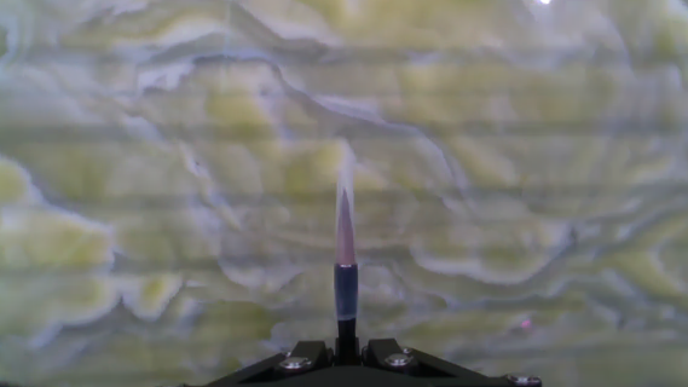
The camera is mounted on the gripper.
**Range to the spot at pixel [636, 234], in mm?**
329mm

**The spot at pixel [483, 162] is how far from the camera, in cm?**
30.1cm

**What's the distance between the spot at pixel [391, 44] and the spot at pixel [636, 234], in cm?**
19.3cm

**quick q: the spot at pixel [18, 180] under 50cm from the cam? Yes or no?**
yes

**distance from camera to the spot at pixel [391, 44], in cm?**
26.8cm

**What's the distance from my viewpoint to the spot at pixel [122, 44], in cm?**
26.1cm

